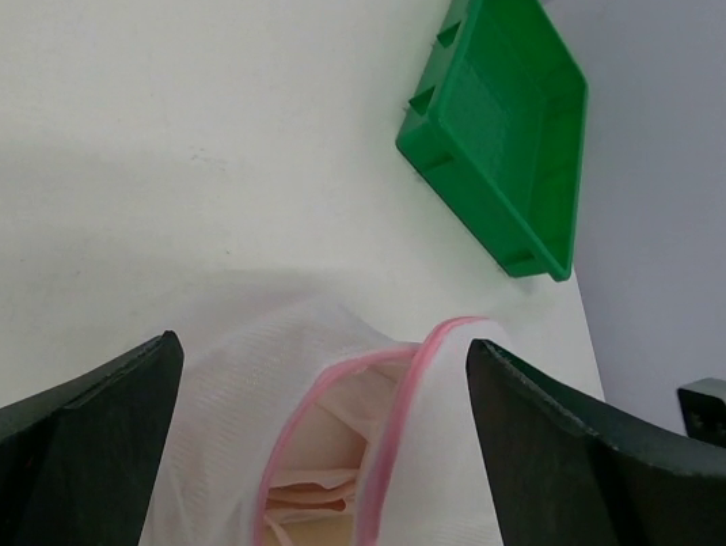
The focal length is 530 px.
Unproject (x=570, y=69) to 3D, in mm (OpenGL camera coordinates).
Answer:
(294, 287, -765)

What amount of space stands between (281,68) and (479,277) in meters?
0.291

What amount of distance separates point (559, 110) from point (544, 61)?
72mm

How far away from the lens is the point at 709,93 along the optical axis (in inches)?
26.86

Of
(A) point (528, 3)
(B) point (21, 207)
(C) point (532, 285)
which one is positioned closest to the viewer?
(B) point (21, 207)

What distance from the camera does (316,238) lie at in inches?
16.17

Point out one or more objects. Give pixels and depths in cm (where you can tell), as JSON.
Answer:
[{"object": "green tray", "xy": [509, 132], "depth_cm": 70.1}, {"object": "laundry bag", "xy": [224, 404]}, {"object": "peach bra", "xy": [319, 478]}]

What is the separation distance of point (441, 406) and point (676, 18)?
73.9 centimetres

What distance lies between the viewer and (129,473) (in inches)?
4.42

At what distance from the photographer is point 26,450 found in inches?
3.00

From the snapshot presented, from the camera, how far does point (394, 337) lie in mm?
448

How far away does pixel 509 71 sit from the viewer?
74.3cm

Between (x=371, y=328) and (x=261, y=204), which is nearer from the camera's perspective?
(x=261, y=204)

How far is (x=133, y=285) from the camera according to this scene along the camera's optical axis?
299mm

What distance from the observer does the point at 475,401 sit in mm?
143

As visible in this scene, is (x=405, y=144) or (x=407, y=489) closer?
(x=407, y=489)

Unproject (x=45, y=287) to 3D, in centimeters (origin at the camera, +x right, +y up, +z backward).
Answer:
(-16.3, -0.7, -26.5)

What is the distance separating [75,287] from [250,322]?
0.109 meters
